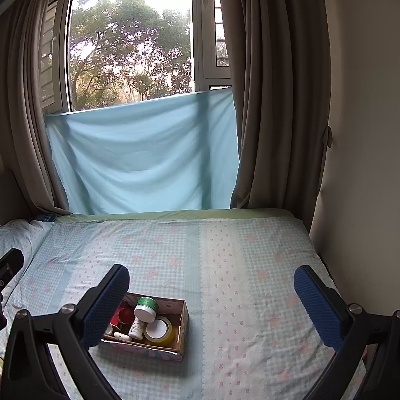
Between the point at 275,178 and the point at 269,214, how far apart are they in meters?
0.20

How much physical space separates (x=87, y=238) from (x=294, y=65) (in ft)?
4.51

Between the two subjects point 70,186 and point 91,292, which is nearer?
point 91,292

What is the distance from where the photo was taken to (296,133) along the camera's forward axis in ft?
2.81

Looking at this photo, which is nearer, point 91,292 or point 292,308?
point 91,292

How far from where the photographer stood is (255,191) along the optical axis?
3.339 ft

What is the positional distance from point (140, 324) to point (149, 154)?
0.93 m

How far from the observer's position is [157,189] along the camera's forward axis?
49.22 inches

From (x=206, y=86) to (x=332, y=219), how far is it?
988 millimetres

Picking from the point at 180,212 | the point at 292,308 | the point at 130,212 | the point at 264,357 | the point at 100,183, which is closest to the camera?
the point at 264,357

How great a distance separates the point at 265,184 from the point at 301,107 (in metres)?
0.46

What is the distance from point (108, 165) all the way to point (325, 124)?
129.3 cm

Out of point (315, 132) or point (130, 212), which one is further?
point (130, 212)

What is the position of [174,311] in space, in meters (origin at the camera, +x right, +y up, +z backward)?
(-0.089, -0.373, -0.570)

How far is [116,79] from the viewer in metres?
0.95

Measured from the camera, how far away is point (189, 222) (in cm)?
99.6

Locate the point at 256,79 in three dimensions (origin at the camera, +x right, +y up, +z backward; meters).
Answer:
(0.236, 0.529, -0.704)

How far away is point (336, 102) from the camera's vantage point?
0.69 meters

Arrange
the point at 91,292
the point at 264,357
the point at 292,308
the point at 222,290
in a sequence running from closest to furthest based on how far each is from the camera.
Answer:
the point at 91,292, the point at 264,357, the point at 292,308, the point at 222,290

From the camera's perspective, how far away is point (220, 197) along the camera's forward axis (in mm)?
1298

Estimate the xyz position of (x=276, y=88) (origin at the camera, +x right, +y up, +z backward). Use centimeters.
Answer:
(33.6, 51.3, -72.8)

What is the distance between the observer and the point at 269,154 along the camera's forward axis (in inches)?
35.19

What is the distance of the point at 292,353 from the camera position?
402 mm
